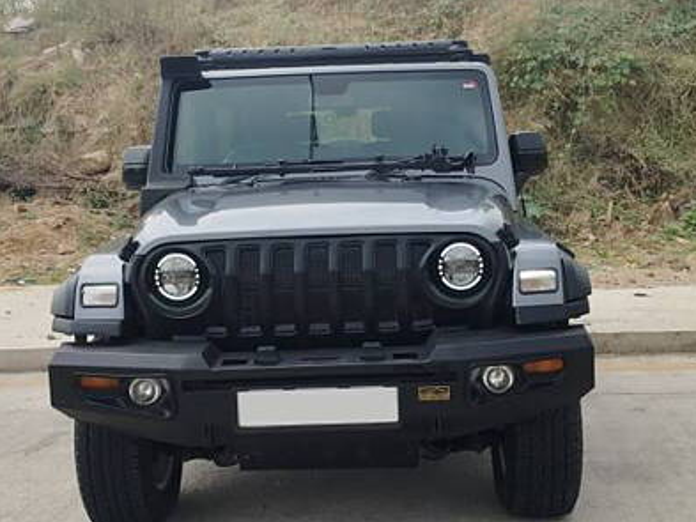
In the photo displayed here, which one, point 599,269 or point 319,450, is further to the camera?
point 599,269

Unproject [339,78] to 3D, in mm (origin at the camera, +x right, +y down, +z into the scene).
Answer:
(-42, -871, 4628)

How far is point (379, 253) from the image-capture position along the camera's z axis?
11.2ft

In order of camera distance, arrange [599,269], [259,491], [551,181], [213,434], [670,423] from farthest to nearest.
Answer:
[551,181] → [599,269] → [670,423] → [259,491] → [213,434]

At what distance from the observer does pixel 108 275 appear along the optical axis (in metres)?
3.46

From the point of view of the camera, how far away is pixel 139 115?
1287cm

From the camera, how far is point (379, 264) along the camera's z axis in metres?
3.40

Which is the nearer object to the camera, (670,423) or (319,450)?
(319,450)

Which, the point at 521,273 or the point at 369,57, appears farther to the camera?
the point at 369,57

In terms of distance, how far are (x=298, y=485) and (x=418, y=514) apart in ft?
2.10

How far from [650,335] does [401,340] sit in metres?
3.90

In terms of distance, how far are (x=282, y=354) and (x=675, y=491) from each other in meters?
1.87

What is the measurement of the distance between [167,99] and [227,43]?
32.1ft

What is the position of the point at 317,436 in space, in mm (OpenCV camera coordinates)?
(-100, 583, 3217)

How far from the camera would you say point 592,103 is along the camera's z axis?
11.9 metres

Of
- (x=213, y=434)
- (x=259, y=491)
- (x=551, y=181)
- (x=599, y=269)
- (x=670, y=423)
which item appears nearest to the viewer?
(x=213, y=434)

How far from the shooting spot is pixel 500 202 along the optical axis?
3.99 m

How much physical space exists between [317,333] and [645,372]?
3.51m

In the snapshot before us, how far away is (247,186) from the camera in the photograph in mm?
4249

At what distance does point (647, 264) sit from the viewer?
953cm

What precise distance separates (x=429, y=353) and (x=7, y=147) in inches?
422

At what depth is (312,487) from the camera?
13.8ft

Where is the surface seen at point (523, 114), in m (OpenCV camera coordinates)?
(2.19, -1.83, 12.04)
